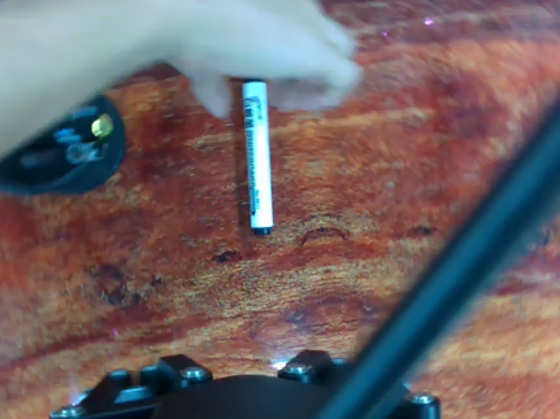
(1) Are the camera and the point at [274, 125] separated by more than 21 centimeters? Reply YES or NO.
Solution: YES
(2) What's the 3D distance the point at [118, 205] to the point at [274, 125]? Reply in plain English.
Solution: Straight line: 13 centimeters.
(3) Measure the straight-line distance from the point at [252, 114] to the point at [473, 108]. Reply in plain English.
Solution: approx 17 centimeters
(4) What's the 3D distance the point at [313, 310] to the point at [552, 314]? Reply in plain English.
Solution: I'd say 18 centimeters.
